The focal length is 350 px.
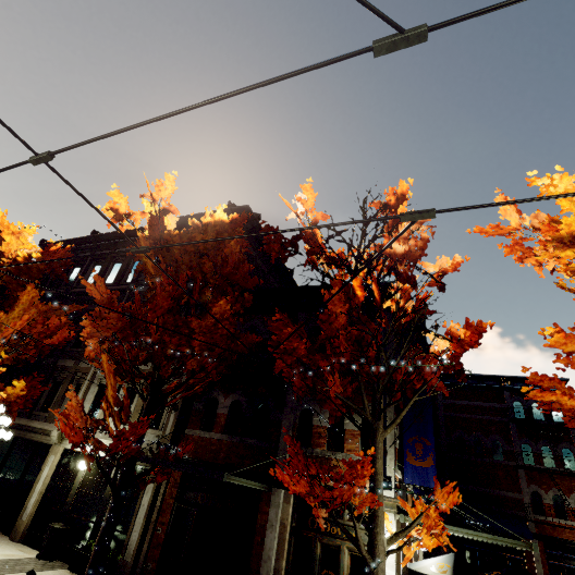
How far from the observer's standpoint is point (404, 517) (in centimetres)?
1004

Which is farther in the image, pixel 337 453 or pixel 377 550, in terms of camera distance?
pixel 337 453

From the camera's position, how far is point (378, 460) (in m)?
7.31

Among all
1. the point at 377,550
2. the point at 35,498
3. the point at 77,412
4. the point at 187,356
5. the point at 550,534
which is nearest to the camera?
the point at 377,550

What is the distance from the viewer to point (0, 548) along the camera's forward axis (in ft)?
36.1

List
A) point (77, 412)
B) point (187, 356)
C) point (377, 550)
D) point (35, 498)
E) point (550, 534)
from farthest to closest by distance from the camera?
1. point (550, 534)
2. point (35, 498)
3. point (187, 356)
4. point (77, 412)
5. point (377, 550)

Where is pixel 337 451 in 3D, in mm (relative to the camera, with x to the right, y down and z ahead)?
(1396, 4755, 10664)

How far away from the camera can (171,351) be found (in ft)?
27.5

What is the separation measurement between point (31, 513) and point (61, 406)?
13.2 feet

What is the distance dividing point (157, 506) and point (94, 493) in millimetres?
2681

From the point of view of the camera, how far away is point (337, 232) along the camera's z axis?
26.3 ft

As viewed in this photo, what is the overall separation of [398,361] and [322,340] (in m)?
1.61

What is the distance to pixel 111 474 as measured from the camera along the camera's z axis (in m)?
12.2

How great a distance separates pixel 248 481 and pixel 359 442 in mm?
3355

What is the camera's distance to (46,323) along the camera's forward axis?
13362mm

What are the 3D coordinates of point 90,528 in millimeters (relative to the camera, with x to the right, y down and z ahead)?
(-6454, 7831, 11498)

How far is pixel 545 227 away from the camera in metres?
7.66

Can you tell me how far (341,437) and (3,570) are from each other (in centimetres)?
979

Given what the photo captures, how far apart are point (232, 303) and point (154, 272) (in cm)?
233

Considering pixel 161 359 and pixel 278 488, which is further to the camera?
pixel 278 488

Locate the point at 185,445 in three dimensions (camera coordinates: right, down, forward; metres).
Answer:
(-2.88, 4.38, 9.85)

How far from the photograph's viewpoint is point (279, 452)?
35.6 feet

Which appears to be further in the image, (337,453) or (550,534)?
(550,534)
